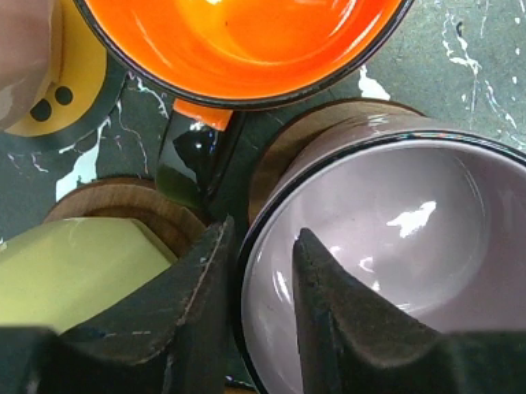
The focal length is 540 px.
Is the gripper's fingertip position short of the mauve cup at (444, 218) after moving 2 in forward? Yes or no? No.
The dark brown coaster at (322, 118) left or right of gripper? Right.
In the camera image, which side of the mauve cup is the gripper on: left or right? Left.
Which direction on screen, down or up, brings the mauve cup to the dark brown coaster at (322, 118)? Up.
